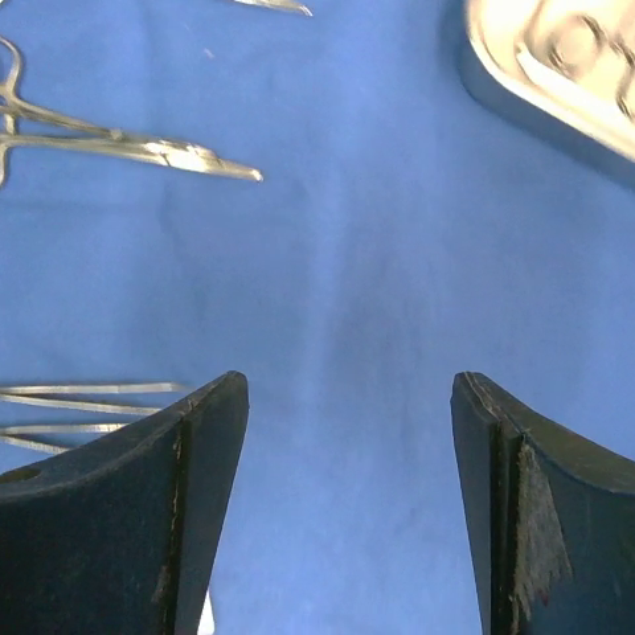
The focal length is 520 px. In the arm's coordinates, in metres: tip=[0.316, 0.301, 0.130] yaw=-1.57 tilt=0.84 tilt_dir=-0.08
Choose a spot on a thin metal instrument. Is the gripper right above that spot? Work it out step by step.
Thin metal instrument: at (0, 106)
Spot straight below the gripper: (334, 348)
Gap right in the picture ≈ -0.147 m
Gap up in the picture ≈ 0.109 m
Picture right, in the arm's axes = (cos(yaw), sin(yaw)) = (cos(-1.57), sin(-1.57)) = (0.001, -1.000)
Picture up, in the arm's axes = (-sin(yaw), cos(yaw)) = (1.000, 0.001)
Move = gap right × picture right + gap up × picture up = -0.147 × (0.001, -1.000) + 0.109 × (1.000, 0.001) = (0.109, 0.147) m
Target = tip + move = (0.316, 0.301) + (0.109, 0.147) = (0.425, 0.448) m
Length of the move = √(0.109² + 0.147²) = 0.183 m
Lined up (within 0.02 m)? 0.183 ≥ 0.02, so no
